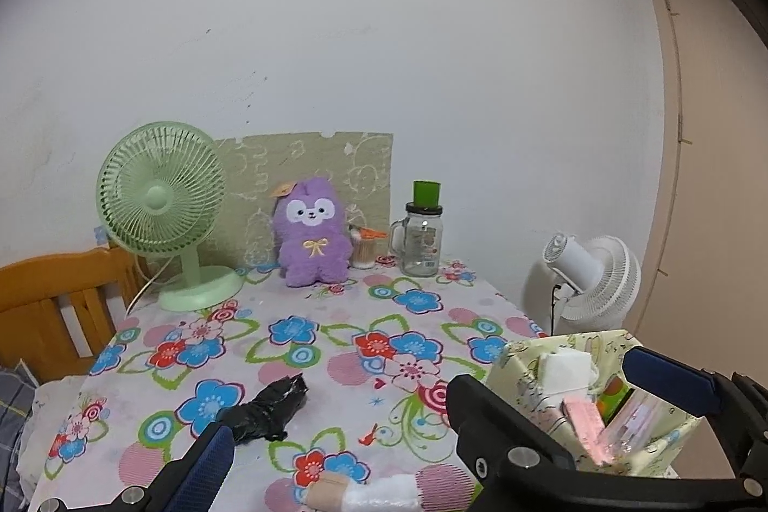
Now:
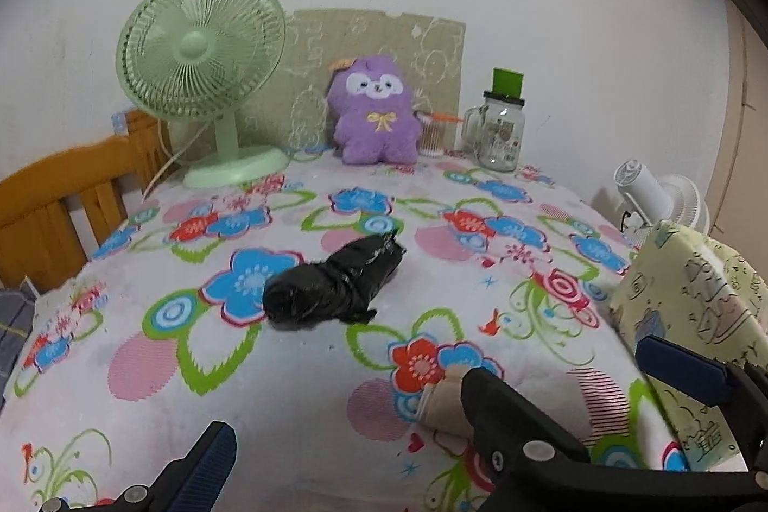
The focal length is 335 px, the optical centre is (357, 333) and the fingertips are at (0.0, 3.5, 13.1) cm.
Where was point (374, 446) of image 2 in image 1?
out of view
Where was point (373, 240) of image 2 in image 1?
[284, 383]
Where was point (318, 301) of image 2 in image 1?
[246, 431]
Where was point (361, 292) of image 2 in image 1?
[276, 421]
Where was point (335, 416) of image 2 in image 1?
[256, 500]
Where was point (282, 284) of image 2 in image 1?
[223, 422]
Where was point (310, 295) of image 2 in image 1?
[240, 429]
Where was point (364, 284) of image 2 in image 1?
[278, 416]
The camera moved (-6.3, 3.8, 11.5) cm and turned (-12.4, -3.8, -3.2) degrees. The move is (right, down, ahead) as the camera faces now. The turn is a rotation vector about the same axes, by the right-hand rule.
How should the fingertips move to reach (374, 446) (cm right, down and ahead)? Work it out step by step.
Match in image 1: out of view, so can't triangulate
Estimated depth ~ 15.6 cm
Right of the camera ~ 0.8 cm
Down from the camera ~ 5.5 cm
Offset = (right, down, depth) - fingertips = (0.8, 5.5, 15.6) - (0.0, 3.5, 13.1) = (0.8, 2.0, 2.5) cm
Between the fingers? no
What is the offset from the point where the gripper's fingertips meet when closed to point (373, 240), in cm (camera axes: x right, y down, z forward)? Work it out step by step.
Match in image 1: (284, 383)
Lens distortion: small
Without the rotation = (284, 383) rotated by (12.4, 3.8, 3.2) degrees = (307, 306)
Disparity in x = 307 - 373 = -66 px
Pixels from centre = 307 - 357 = -50 px
Depth = (focal length * move right - pixels from centre * move ahead) / disparity = (335 * (-6.3) - (-50) * 11.5) / (-66) = (-2110.5 - (-575)) / (-66) = -1535.5 / (-66) = 23.3 cm
Right of the camera ~ 1.1 cm
Down from the camera ~ -6.7 cm
Offset = (right, down, depth) - fingertips = (1.1, -6.7, 23.3) - (0.0, 3.5, 13.1) = (1.1, -10.2, 10.2) cm
Between the fingers? no
